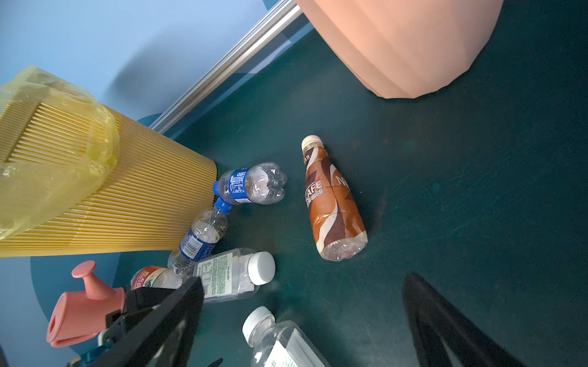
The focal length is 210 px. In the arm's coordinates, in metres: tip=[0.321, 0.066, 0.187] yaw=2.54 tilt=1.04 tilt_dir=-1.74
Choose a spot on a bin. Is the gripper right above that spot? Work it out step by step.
Bin: pixel (133, 196)
Going straight down, the gripper lands at: (386, 277)
Gap right in the picture ≈ -0.332 m
Gap up in the picture ≈ 0.108 m
Picture right, in the arm's axes = (cos(yaw), sin(yaw)) = (cos(2.54), sin(2.54)) = (-0.824, 0.566)
Picture up, in the arm's axes = (-sin(yaw), cos(yaw)) = (-0.566, -0.824)
Move = gap right × picture right + gap up × picture up = -0.332 × (-0.824, 0.566) + 0.108 × (-0.566, -0.824) = (0.212, -0.277) m
New position = tip + move = (0.321, 0.066) + (0.212, -0.277) = (0.533, -0.211) m
Length of the move = √(0.212² + (-0.277)²) = 0.349 m
Lined up (within 0.02 m)? 0.349 ≥ 0.02, so no
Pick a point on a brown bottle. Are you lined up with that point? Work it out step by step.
Brown bottle: pixel (332, 203)
Going straight down, the gripper lands at: (386, 277)
Gap right in the picture ≈ -0.030 m
Gap up in the picture ≈ 0.069 m
Picture right, in the arm's axes = (cos(yaw), sin(yaw)) = (cos(2.54), sin(2.54)) = (-0.824, 0.566)
Picture up, in the arm's axes = (-sin(yaw), cos(yaw)) = (-0.566, -0.824)
Move = gap right × picture right + gap up × picture up = -0.030 × (-0.824, 0.566) + 0.069 × (-0.566, -0.824) = (-0.014, -0.074) m
New position = tip + move = (0.321, 0.066) + (-0.014, -0.074) = (0.307, -0.008) m
Length of the move = √((-0.014)² + (-0.074)²) = 0.075 m
Lined up (within 0.02 m)? 0.075 ≥ 0.02, so no
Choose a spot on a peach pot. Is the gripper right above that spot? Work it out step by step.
Peach pot: pixel (397, 47)
Going straight down, the gripper lands at: (386, 277)
Gap right in the picture ≈ 0.066 m
Gap up in the picture ≈ 0.174 m
Picture right, in the arm's axes = (cos(yaw), sin(yaw)) = (cos(2.54), sin(2.54)) = (-0.824, 0.566)
Picture up, in the arm's axes = (-sin(yaw), cos(yaw)) = (-0.566, -0.824)
Move = gap right × picture right + gap up × picture up = 0.066 × (-0.824, 0.566) + 0.174 × (-0.566, -0.824) = (-0.153, -0.106) m
New position = tip + move = (0.321, 0.066) + (-0.153, -0.106) = (0.168, -0.040) m
Length of the move = √((-0.153)² + (-0.106)²) = 0.186 m
Lined up (within 0.02 m)? 0.186 ≥ 0.02, so no
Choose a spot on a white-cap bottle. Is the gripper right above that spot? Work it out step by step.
White-cap bottle: pixel (232, 276)
Going straight down, the gripper lands at: (386, 277)
Gap right in the picture ≈ -0.206 m
Gap up in the picture ≈ 0.000 m
Picture right, in the arm's axes = (cos(yaw), sin(yaw)) = (cos(2.54), sin(2.54)) = (-0.824, 0.566)
Picture up, in the arm's axes = (-sin(yaw), cos(yaw)) = (-0.566, -0.824)
Move = gap right × picture right + gap up × picture up = -0.206 × (-0.824, 0.566) + 0.000 × (-0.566, -0.824) = (0.170, -0.117) m
New position = tip + move = (0.321, 0.066) + (0.170, -0.117) = (0.491, -0.051) m
Length of the move = √(0.170² + (-0.117)²) = 0.206 m
Lined up (within 0.02 m)? 0.206 ≥ 0.02, so no
